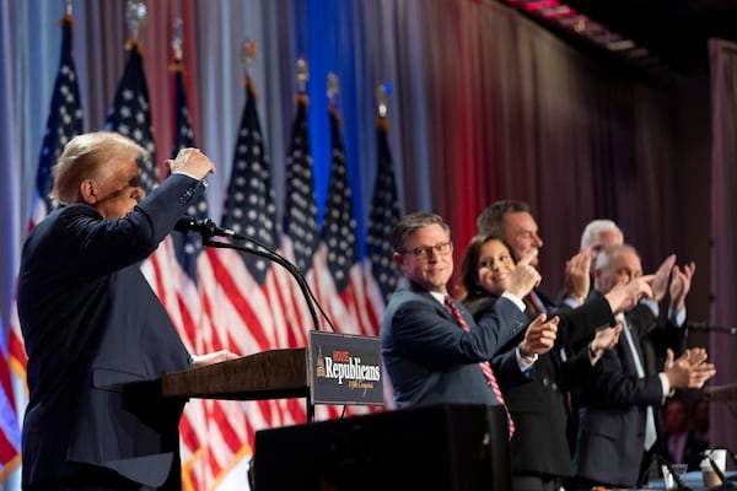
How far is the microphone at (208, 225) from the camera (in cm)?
520.4
